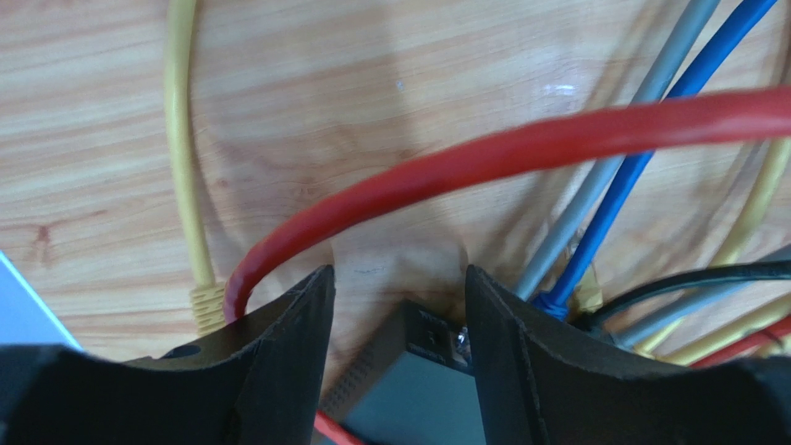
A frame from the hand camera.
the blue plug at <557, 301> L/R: Right
